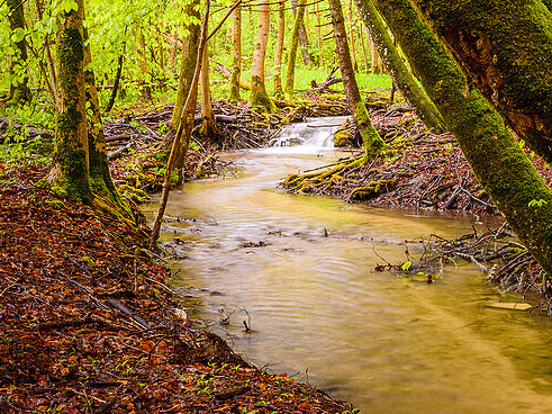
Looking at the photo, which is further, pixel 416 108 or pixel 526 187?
pixel 416 108

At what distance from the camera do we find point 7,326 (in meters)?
4.76

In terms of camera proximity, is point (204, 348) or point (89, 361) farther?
point (204, 348)

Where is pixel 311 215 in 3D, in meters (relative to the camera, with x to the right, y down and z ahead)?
(0.68, 0.16, 12.06)

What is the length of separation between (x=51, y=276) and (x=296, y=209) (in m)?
6.92

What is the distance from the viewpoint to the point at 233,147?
1930 cm

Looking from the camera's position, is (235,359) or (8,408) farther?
(235,359)

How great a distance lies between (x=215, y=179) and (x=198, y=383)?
1200 centimetres

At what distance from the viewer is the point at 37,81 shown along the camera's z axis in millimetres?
15048

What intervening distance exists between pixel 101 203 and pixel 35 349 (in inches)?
174

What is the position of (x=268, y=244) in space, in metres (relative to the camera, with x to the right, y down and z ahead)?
(-0.11, 0.57, 9.91)

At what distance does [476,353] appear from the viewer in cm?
573

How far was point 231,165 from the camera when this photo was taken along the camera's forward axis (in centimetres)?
1722

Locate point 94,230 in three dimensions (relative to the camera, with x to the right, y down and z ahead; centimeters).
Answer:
(-214, 27, 785)

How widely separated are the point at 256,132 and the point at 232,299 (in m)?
13.5

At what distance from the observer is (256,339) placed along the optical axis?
6.21 metres

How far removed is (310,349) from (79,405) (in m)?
2.60

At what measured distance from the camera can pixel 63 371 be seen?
4.19 m

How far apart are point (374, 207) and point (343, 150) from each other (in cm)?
631

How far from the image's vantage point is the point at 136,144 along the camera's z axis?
16115 mm

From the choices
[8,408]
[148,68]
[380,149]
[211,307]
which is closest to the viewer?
[8,408]

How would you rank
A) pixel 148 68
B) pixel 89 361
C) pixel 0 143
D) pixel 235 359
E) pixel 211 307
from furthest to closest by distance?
pixel 148 68
pixel 0 143
pixel 211 307
pixel 235 359
pixel 89 361

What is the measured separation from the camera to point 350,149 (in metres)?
18.8
